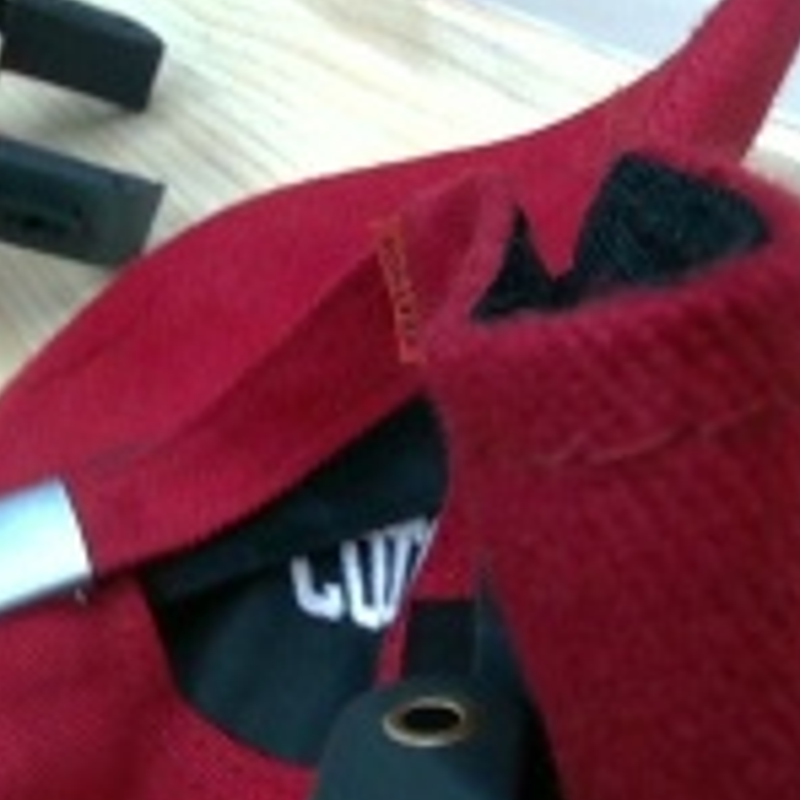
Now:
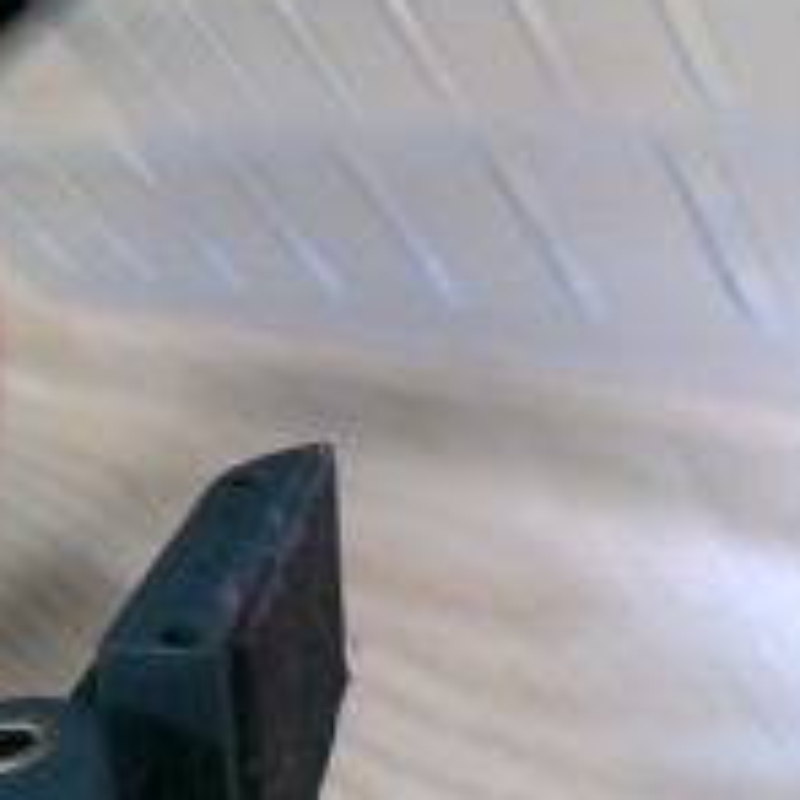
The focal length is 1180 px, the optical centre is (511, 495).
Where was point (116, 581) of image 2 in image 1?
hidden
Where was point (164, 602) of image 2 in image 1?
on the gripper
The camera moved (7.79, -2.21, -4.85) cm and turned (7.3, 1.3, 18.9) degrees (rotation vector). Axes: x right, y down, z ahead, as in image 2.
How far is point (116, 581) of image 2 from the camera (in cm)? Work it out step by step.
In image 1: hidden, so can't triangulate
Depth ≈ 28.8 cm
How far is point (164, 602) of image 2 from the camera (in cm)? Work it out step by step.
In image 1: it moves with the camera, so can't triangulate
Depth ≈ 7.9 cm
